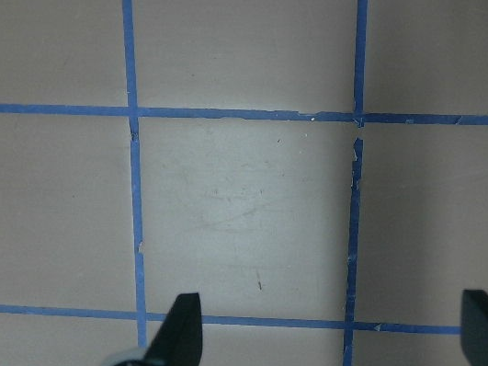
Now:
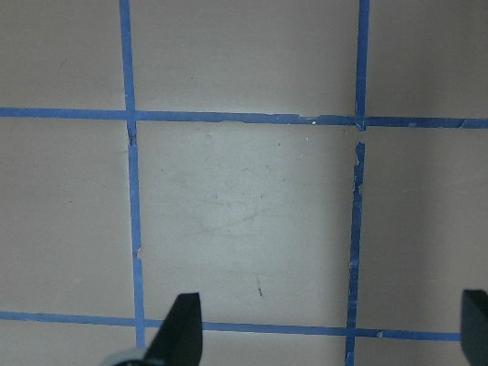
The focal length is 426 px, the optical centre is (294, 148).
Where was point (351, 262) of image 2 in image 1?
[349, 256]
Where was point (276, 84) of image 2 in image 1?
[275, 81]
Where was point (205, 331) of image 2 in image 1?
[206, 326]
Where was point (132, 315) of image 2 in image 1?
[134, 309]
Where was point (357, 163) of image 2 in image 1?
[356, 158]
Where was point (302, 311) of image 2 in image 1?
[301, 304]
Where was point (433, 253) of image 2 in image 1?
[430, 247]
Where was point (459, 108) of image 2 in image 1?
[456, 104]
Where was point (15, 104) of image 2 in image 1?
[19, 100]
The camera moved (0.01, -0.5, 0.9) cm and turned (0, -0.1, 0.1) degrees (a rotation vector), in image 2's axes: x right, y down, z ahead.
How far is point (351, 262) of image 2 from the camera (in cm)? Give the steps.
In image 1: (349, 256)
Lens distortion: small
Corrected for the turn = (349, 256) rotated by (0, 0.1, -0.1) degrees = (350, 256)
Parallax in y = 256 − 262 = -6 px, too small to triangulate
Depth ≈ 52.0 cm
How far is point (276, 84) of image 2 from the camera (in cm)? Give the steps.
In image 1: (275, 81)
Lens distortion: small
Corrected for the turn = (275, 81) rotated by (0, 0.1, -0.1) degrees = (276, 81)
Parallax in y = 81 − 84 = -3 px, too small to triangulate
Depth ≈ 48.5 cm
